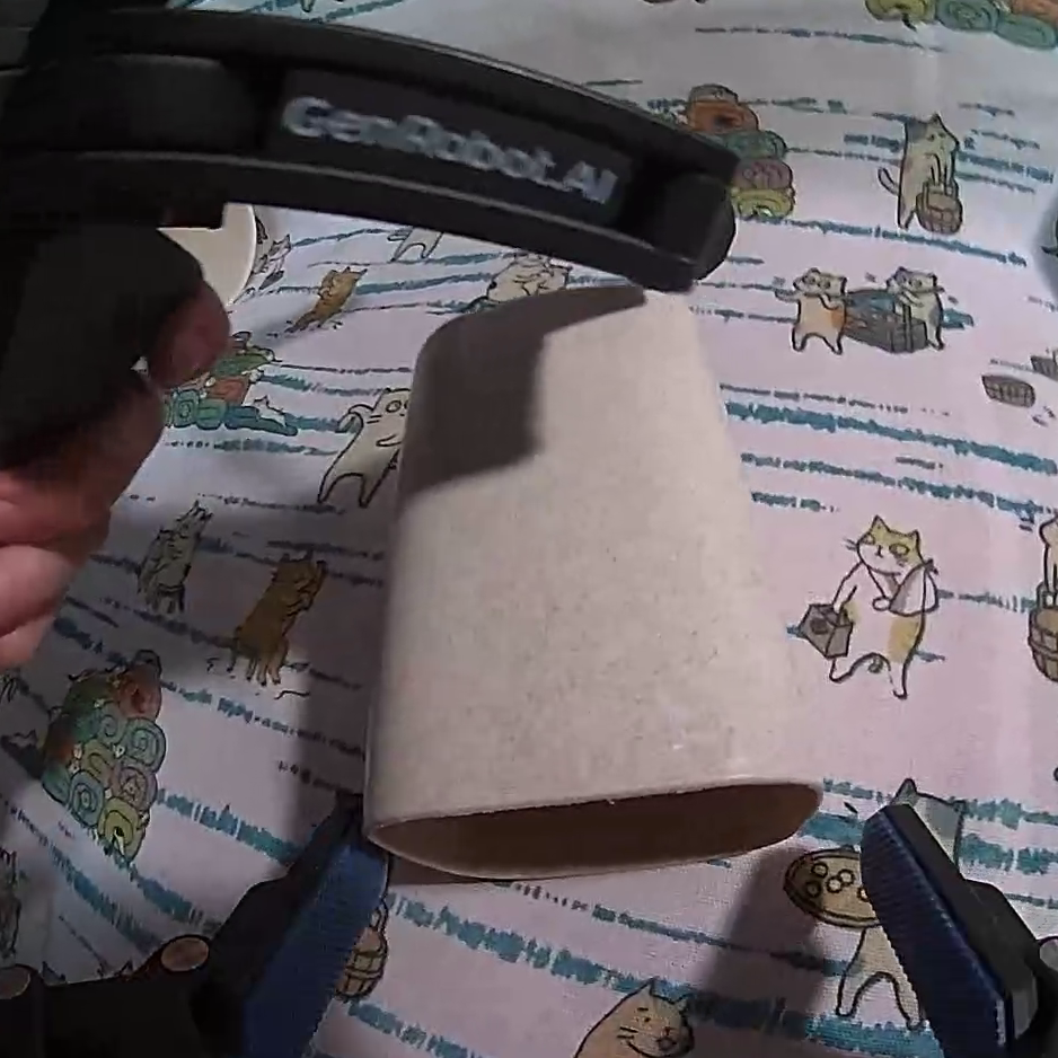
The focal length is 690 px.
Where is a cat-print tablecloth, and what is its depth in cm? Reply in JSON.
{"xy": [851, 370], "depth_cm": 18.8}
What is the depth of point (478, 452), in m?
0.113
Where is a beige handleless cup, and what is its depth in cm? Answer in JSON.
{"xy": [569, 584], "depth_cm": 9.9}
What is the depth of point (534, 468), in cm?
10.9
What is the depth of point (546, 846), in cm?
13.2
